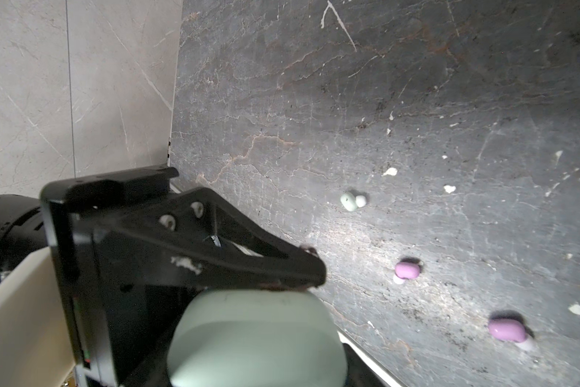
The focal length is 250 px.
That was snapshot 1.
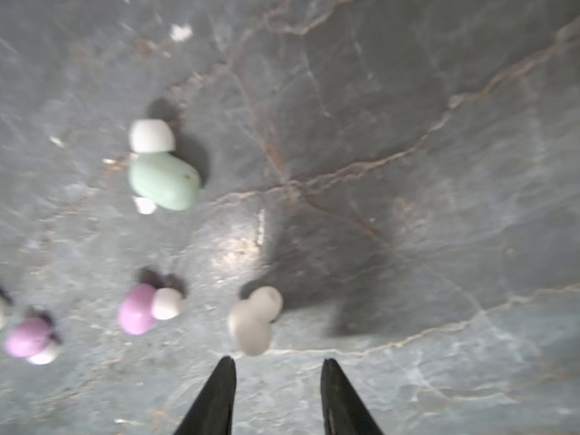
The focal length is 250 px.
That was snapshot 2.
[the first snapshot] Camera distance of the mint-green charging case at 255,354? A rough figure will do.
Around 0.08 m.
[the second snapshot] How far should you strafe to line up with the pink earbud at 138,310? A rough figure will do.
That's 0.06 m left.
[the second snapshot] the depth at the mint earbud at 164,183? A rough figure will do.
Its depth is about 0.08 m.
